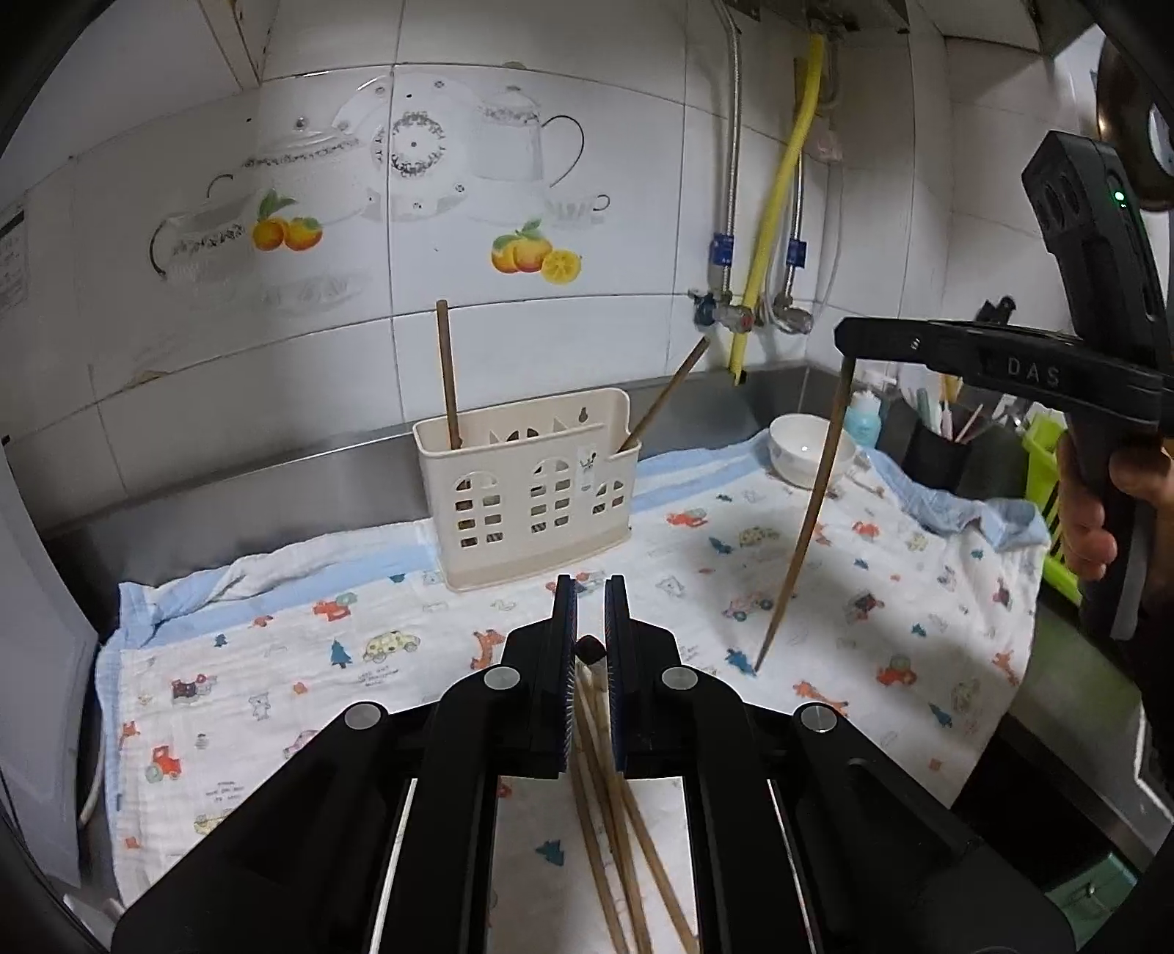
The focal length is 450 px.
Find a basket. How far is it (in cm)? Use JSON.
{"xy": [536, 492], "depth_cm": 37.2}
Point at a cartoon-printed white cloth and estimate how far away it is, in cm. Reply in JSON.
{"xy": [907, 627], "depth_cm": 34.7}
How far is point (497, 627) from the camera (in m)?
0.35
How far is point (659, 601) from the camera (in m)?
0.39
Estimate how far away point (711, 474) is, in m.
0.58
